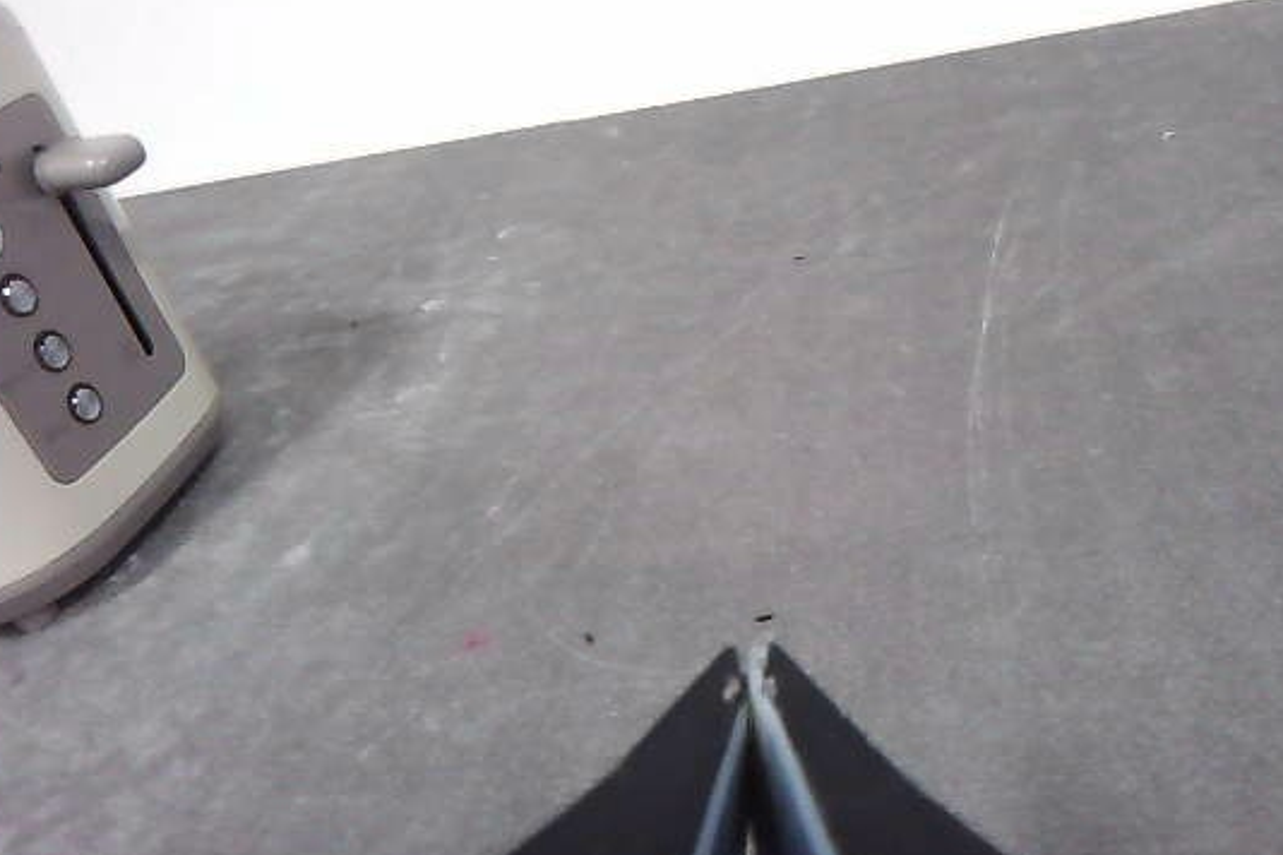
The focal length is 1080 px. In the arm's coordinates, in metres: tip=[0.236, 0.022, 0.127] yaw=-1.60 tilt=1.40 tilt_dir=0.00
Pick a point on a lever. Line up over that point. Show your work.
Lever: at (85, 162)
Where the gripper would land: below the image
Gap right in the image ≈ -0.214 m
Gap up in the image ≈ 0.260 m
Image right, in the arm's axes = (cos(yaw), sin(yaw)) = (cos(-1.60), sin(-1.60)) = (-0.029, -1.000)
Image up, in the arm's axes = (-sin(yaw), cos(yaw)) = (1.000, -0.029)
Move = gap right · image right + gap up · image up = -0.214 · (-0.029, -1.000) + 0.260 · (1.000, -0.029) = (0.266, 0.206) m
Target = tip + move = (0.236, 0.022) + (0.266, 0.206) = (0.502, 0.228) m
Length of the move = √(0.266² + 0.206²) = 0.336 m
Already lined up (within 0.02 m)? 0.336 ≥ 0.02, so no
